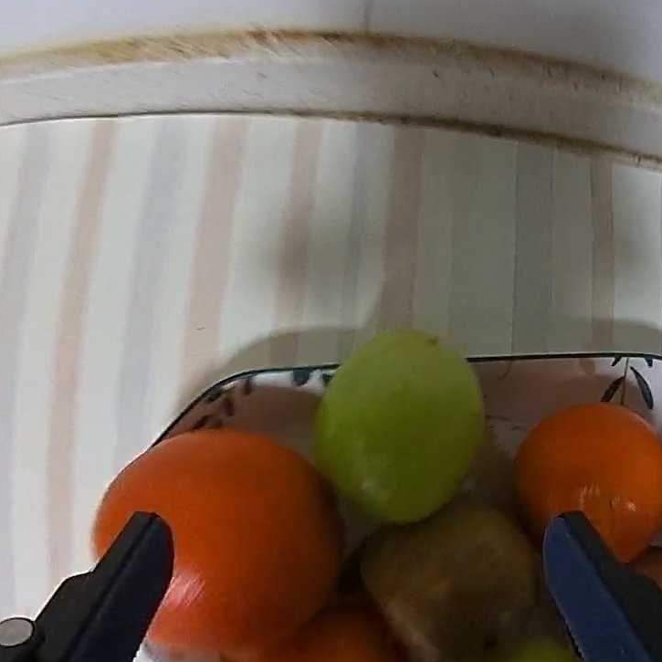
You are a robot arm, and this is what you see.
How do the patterned plate and the green fruit at x=399, y=418 compare, which is closer to the camera?
the green fruit

I'm wondering whether the green fruit at x=399, y=418 is less wide than 3.3 cm. Write 1 for yes and 0 for no.
0

how far is the green fruit at x=399, y=418 from the patterned plate at x=526, y=389 in real life
around 7.7 cm

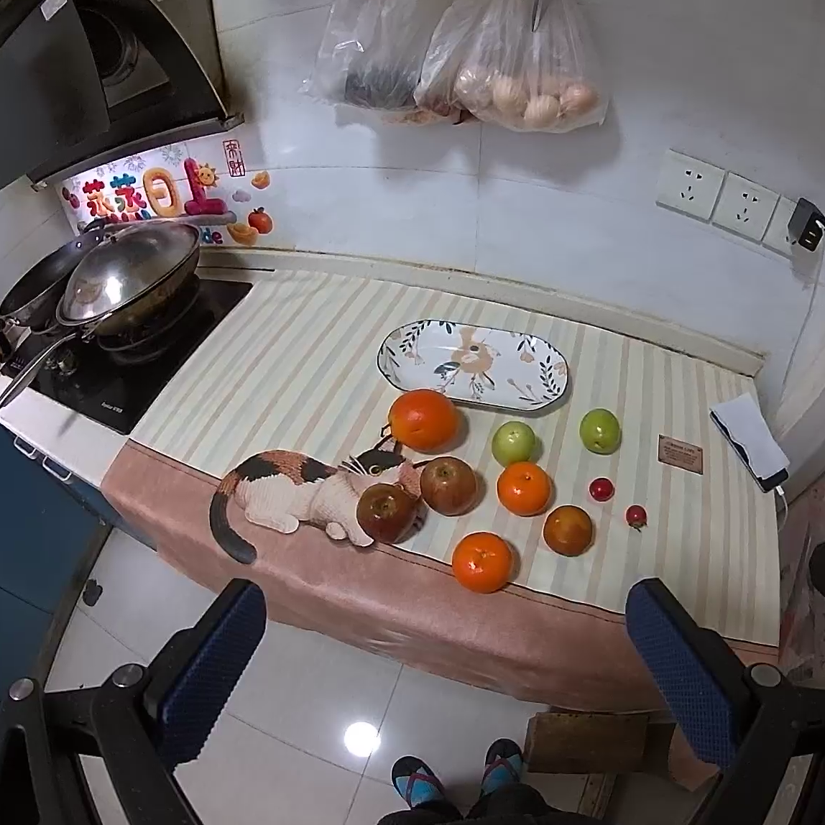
How do the printed calico cat and the oval patterned plate compare, which is closer to the camera?
the printed calico cat

how far is the printed calico cat at x=282, y=491 from the oval patterned plate at x=478, y=365 in real life
around 33.2 cm

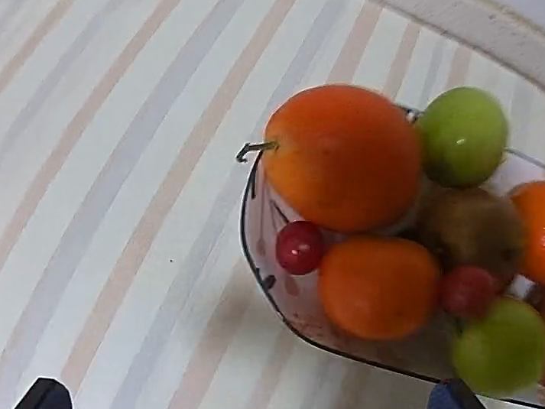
how far is the small round red fruit at x=301, y=242 from the largest orange at x=343, y=156 in real life
around 5.0 cm

